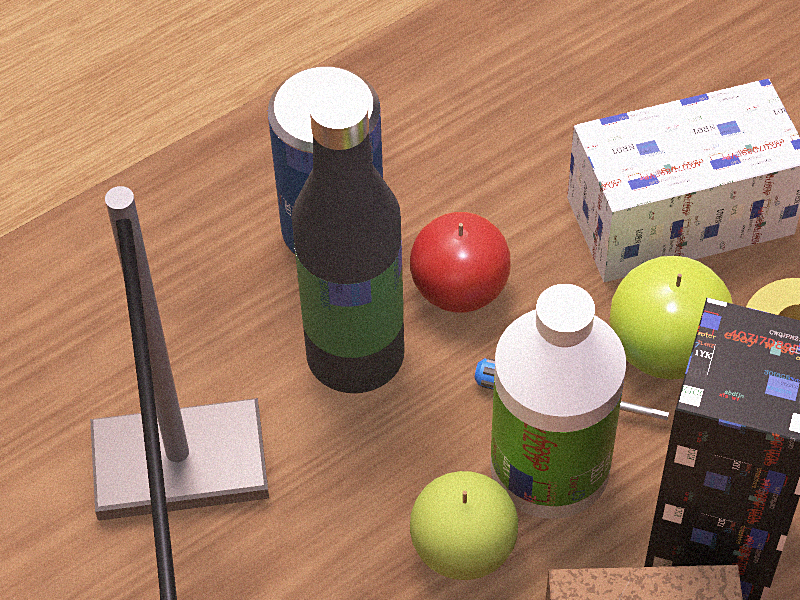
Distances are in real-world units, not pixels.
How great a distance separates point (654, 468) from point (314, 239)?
0.25 meters

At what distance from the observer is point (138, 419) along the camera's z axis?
1116mm

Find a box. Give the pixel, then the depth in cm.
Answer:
(686, 178), 113.5 cm

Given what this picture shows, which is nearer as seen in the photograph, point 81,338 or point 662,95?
point 81,338

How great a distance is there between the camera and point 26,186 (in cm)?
222.0

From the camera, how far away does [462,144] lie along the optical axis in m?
1.25

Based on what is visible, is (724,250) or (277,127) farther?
(724,250)

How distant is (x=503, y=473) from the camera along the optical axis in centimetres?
107.8

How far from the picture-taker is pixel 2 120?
7.471ft

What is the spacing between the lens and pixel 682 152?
3.761 ft

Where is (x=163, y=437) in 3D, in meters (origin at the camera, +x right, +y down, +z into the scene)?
(-0.134, 0.078, 1.080)

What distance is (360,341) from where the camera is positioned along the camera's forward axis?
1095 mm

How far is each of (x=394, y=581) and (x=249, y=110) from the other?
36.0cm

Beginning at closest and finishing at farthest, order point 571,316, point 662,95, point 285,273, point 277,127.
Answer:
point 571,316
point 277,127
point 285,273
point 662,95

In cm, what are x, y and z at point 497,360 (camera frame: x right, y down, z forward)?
(5.2, 3.2, 101.5)

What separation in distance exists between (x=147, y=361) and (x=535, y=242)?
35.8 cm

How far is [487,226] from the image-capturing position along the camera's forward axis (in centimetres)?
114.6

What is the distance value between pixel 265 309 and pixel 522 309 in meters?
0.16
